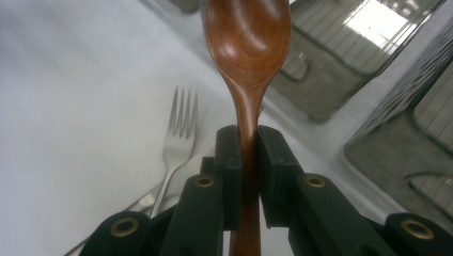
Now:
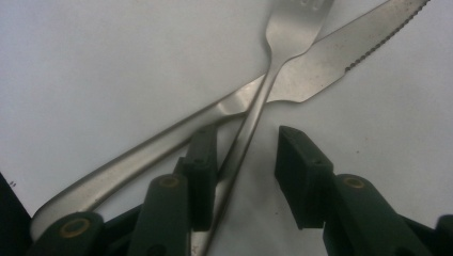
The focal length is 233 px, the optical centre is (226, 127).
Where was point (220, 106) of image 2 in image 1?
[140, 202]
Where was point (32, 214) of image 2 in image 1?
out of view
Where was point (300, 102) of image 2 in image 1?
hidden
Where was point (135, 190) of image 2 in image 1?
out of view
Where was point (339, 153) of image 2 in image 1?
hidden
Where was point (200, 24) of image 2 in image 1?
[128, 155]
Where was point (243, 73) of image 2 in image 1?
[153, 180]
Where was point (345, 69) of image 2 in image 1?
hidden
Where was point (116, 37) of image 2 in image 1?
[80, 170]
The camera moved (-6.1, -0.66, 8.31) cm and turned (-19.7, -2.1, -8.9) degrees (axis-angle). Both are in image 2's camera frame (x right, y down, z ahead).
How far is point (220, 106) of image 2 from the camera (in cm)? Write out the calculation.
In image 1: (140, 202)
Lens distortion: small
Without the rotation = (140, 202) rotated by (19.7, 2.1, 8.9) degrees = (149, 107)
Shift in x = 149 - 220 = -71 px
Pixels from centre = 149 - 226 = -77 px
Depth = (focal length · move right - pixels from centre · move ahead) / shift = (233 · (-6.1) - (-77) · 8.31) / (-71) = (-1421.3 - (-639.87)) / (-71) = -781.43 / (-71) = 11.0 cm
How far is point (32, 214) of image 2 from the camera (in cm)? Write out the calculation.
In image 1: out of view, so can't triangulate
Depth ≈ 11.3 cm
